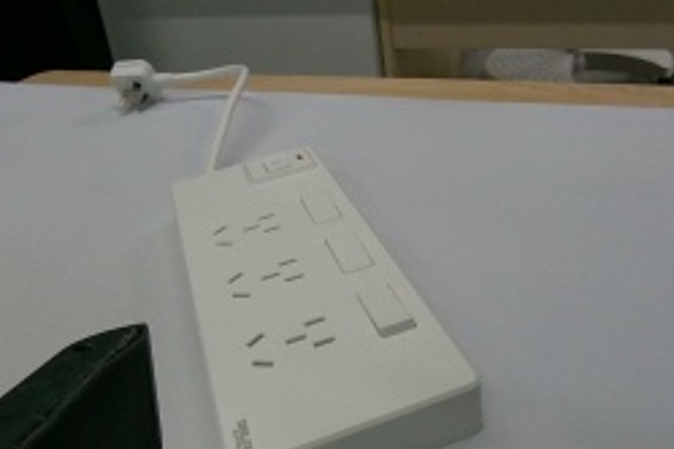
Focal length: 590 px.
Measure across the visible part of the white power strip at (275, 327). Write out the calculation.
Physical span ≈ 8.4 cm
Edges: (204, 354), (407, 278)
Apparent span = √((407 − 204)² + (354 − 278)²) = 217 px
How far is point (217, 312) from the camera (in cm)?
23.7
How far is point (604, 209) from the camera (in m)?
0.300
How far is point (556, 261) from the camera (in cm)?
27.3
